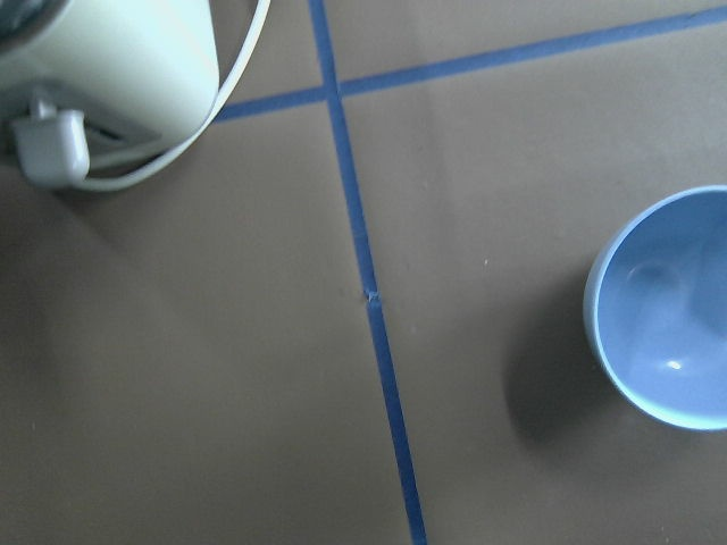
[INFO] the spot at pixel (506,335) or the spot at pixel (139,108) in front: the spot at pixel (139,108)
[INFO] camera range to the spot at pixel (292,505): 349 millimetres
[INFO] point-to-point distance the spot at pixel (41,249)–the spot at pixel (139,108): 155 millimetres
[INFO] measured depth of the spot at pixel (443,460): 348 millimetres
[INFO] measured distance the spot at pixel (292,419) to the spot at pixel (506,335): 150 millimetres
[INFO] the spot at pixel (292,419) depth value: 347 millimetres
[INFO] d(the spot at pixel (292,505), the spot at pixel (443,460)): 104 millimetres
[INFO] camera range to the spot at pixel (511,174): 341 millimetres
